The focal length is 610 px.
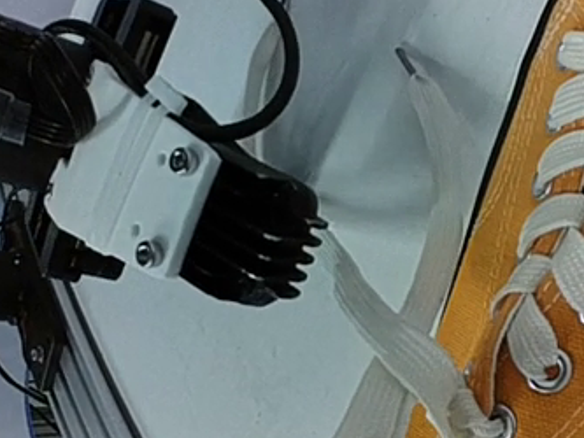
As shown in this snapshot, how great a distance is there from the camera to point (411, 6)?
0.226 m

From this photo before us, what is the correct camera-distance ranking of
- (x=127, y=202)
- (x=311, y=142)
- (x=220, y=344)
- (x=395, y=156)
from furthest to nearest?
(x=220, y=344), (x=311, y=142), (x=395, y=156), (x=127, y=202)

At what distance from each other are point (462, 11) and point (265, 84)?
114 millimetres

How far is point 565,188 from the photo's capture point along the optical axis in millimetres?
123

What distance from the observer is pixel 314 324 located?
255mm

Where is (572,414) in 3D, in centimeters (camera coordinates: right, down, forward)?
(5.7, 4.1, 11.2)

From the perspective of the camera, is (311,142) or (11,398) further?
(11,398)

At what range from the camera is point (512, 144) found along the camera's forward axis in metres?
0.153

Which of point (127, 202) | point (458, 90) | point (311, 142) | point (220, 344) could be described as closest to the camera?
point (127, 202)

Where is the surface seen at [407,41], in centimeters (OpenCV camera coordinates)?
(4.5, -7.0, 22.7)

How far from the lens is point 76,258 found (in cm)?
20.5

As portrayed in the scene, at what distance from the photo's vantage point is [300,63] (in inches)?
10.79

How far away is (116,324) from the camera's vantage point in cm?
40.3

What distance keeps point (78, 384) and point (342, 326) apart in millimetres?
272

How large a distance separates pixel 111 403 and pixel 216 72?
0.761 ft

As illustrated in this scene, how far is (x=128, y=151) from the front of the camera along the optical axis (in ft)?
0.586

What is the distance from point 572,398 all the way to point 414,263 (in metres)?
0.108

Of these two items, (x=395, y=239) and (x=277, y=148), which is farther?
(x=277, y=148)

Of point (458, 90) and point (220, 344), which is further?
point (220, 344)

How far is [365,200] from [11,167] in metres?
0.133

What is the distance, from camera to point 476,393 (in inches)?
4.77

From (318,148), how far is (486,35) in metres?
0.090

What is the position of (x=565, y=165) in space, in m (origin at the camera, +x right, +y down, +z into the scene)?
(0.060, -0.011, 0.122)
